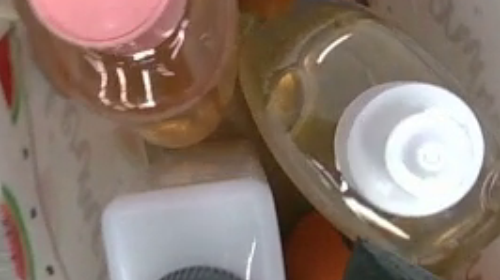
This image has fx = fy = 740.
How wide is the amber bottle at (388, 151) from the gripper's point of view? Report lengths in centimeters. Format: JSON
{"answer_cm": 5}

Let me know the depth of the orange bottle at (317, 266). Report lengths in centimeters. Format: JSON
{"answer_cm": 25}

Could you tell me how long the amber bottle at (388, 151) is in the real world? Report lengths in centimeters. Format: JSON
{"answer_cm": 9}

